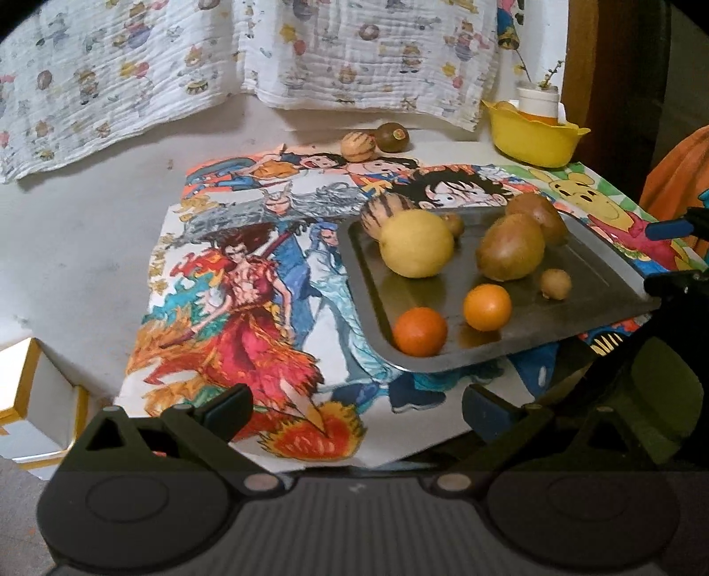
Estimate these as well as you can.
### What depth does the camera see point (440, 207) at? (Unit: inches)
14.8in

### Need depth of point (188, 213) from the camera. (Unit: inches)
13.5in

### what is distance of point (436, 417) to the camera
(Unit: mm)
176mm

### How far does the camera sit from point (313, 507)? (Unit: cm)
5.0cm

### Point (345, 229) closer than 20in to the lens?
Yes

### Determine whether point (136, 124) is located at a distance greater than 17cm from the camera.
Yes

